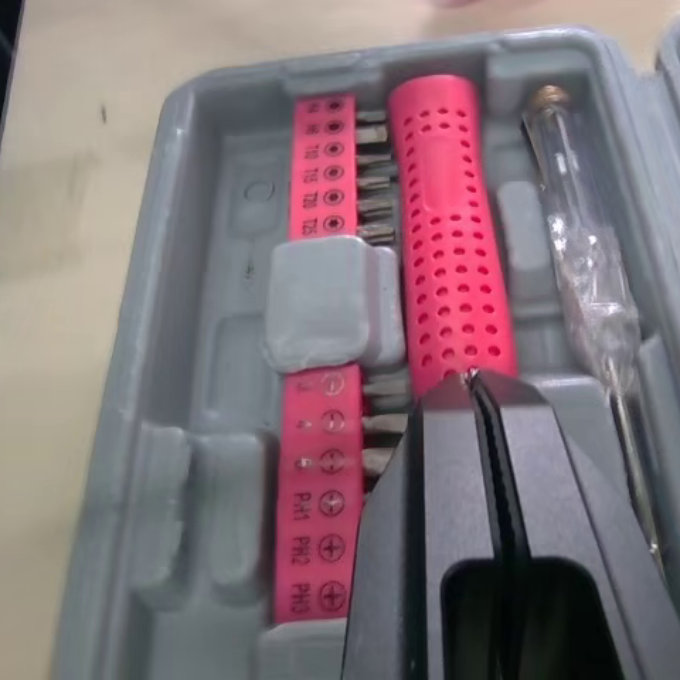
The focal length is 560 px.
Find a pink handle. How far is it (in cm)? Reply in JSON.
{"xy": [459, 318], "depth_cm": 11.1}
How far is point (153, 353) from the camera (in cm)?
11.6
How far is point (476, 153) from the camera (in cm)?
13.3
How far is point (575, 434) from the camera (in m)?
0.103
